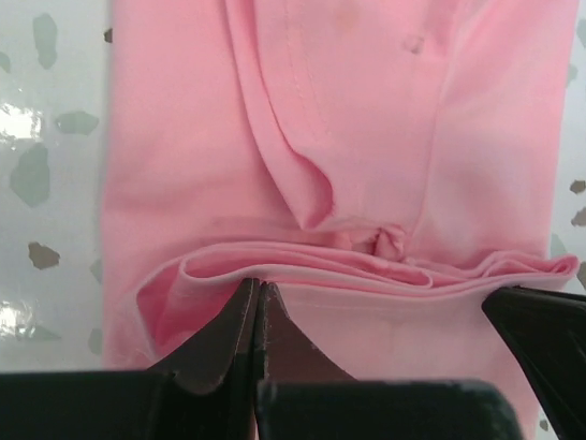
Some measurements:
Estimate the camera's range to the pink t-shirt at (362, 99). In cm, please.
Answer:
17.9
